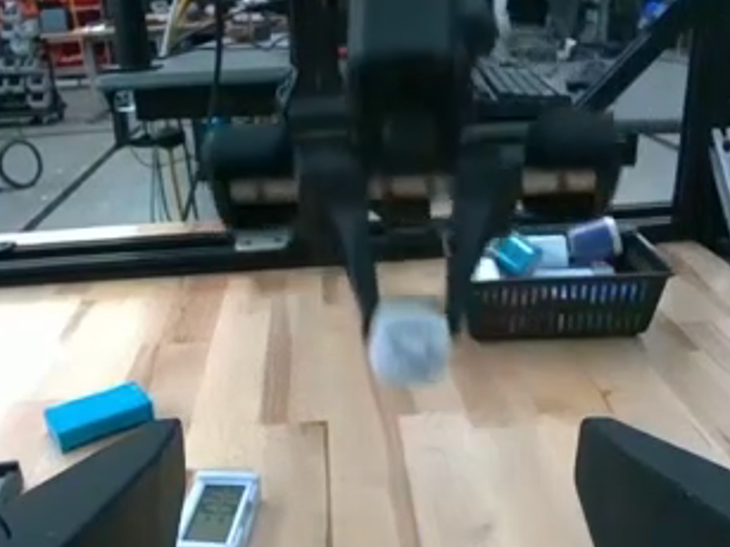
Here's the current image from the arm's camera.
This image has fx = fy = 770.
[request] Pixel (x=305, y=374) to pixel (x=690, y=431), how far? Measure in mm. Digits only.
[reply] 247
[request] Which has the larger depth value, pixel (x=690, y=431) or pixel (x=179, y=322)?
[reply] pixel (x=179, y=322)
[request] Can you tell me which is farther away, pixel (x=15, y=246) or pixel (x=519, y=86)?
[reply] pixel (x=519, y=86)
[request] Can you tell how far pixel (x=505, y=405) is from the camera? Measure in mm. Digits only.
[reply] 491
